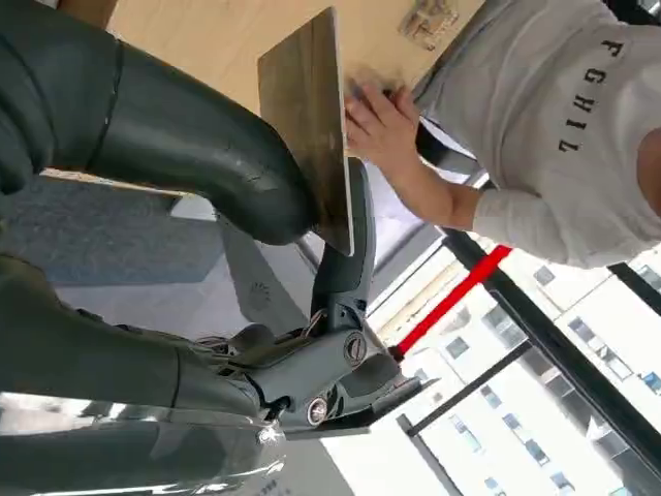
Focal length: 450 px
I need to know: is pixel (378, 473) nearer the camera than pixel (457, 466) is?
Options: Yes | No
Yes
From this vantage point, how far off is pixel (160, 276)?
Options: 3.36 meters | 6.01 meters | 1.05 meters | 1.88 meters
1.88 meters
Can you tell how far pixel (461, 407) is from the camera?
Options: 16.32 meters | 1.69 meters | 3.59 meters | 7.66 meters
3.59 meters
